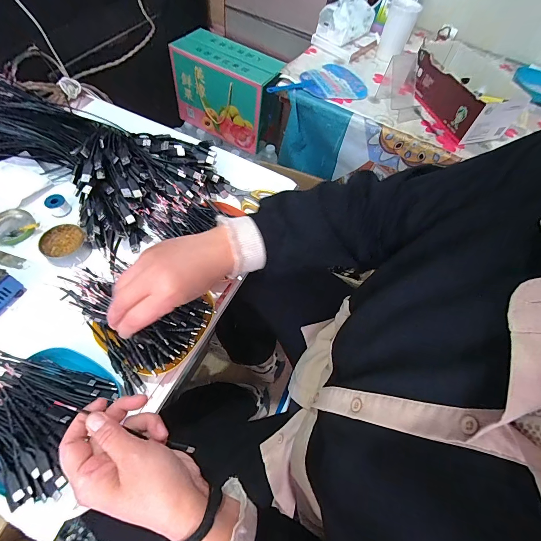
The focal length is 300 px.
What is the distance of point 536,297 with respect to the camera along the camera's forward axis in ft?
0.507

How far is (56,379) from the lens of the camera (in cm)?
35.4

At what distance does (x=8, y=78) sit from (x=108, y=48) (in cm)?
24.7

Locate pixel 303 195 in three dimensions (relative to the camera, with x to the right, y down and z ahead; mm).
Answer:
(41, -93, 369)

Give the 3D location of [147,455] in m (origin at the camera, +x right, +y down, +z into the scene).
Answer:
(-0.100, 0.151, 0.244)

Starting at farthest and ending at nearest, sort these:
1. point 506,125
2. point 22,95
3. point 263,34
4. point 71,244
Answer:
point 263,34, point 506,125, point 22,95, point 71,244

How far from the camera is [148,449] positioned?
24.9 centimetres

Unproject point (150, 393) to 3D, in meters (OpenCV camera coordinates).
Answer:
(-0.152, 0.156, 0.379)

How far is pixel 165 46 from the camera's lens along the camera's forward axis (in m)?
0.890

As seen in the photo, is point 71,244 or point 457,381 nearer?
point 457,381

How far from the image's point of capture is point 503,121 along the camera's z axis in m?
0.653

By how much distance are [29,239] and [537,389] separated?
61.8cm

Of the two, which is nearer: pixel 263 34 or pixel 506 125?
pixel 506 125

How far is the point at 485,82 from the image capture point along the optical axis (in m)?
0.639

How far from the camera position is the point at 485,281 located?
208 mm

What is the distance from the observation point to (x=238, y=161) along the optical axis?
614 millimetres

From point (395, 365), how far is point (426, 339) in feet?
0.117

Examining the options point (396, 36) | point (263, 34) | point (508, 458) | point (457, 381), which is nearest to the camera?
point (508, 458)

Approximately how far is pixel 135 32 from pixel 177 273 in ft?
2.548

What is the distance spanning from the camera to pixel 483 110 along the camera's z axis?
0.611 m

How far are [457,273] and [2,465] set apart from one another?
45.7 centimetres

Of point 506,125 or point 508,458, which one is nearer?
point 508,458

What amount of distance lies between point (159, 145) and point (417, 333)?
0.490 meters
